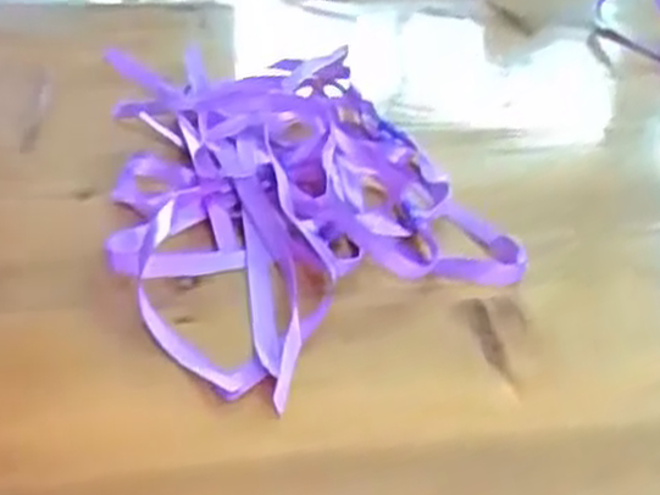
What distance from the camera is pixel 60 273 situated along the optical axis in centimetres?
43.4

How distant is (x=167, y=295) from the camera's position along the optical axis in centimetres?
43.1

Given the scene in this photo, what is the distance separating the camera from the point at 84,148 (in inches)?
19.90

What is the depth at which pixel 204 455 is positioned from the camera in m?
0.359

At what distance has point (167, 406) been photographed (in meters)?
0.373

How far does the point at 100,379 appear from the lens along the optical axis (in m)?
0.381

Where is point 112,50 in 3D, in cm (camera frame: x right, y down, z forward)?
(-13.7, -12.5, 59.1)

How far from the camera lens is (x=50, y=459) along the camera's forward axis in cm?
34.9

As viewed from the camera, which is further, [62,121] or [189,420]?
[62,121]

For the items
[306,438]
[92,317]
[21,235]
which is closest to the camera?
[306,438]

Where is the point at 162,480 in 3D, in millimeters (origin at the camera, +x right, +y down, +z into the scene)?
(-61, 85, 348)

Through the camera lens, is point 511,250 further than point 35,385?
Yes

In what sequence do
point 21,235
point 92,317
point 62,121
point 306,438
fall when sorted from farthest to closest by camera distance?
1. point 62,121
2. point 21,235
3. point 92,317
4. point 306,438

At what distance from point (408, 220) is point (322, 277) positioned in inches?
2.46

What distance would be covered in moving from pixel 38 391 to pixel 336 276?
14.6 cm

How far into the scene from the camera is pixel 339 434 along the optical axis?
0.375m

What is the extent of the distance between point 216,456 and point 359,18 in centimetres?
46.0

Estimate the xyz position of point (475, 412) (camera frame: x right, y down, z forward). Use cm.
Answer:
(5.8, 6.7, 39.4)

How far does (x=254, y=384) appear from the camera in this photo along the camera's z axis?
0.391 meters

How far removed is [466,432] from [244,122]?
8.81 inches

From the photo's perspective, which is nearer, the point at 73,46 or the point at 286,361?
the point at 286,361

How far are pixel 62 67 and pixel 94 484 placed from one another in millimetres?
334

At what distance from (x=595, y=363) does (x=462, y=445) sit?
0.080 m
